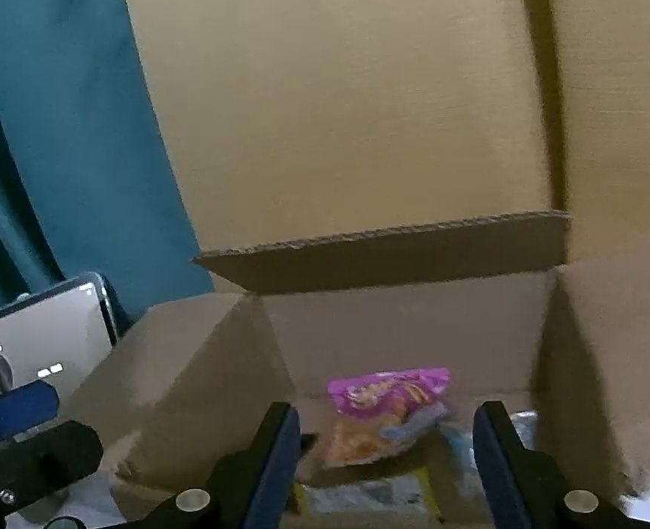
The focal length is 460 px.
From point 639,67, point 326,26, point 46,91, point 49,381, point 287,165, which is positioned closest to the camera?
point 639,67

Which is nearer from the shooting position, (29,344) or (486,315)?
(486,315)

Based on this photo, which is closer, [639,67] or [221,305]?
[639,67]

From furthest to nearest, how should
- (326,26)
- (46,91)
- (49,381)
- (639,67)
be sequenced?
(49,381)
(46,91)
(326,26)
(639,67)

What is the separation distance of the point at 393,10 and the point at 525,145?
0.430 ft

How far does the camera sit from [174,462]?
0.906 feet

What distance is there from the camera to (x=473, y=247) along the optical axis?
11.27 inches

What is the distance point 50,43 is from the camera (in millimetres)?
354

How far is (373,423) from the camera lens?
33.7 cm

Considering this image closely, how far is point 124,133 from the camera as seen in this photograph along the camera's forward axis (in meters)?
0.417

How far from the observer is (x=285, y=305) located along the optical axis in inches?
15.91

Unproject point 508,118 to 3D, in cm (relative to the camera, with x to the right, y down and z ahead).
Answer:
(12.3, -10.2, 28.8)

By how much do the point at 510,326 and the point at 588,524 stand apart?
316 millimetres

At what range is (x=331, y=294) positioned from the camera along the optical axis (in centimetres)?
38.8

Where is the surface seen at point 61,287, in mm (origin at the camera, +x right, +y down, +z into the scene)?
(-289, 20, 442)

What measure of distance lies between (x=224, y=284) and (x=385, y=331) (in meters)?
0.152

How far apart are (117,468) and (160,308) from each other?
202 millimetres

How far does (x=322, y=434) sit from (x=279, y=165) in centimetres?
23.1

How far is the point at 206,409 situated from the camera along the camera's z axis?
32.4 centimetres

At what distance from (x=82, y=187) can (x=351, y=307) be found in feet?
0.993

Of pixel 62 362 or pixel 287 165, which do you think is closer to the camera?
pixel 287 165

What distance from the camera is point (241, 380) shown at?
0.373m

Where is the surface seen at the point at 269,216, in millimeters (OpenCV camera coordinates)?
(-45, -38, 366)
